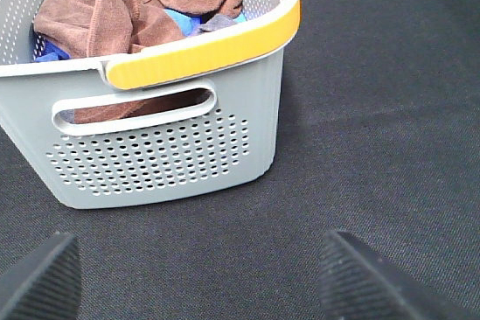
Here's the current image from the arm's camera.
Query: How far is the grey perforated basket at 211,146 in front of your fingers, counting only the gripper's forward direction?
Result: 24.9 centimetres
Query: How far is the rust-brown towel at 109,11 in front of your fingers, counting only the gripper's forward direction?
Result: 34.3 centimetres
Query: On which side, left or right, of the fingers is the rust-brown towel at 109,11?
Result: Left
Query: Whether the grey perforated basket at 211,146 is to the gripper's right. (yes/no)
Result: Yes
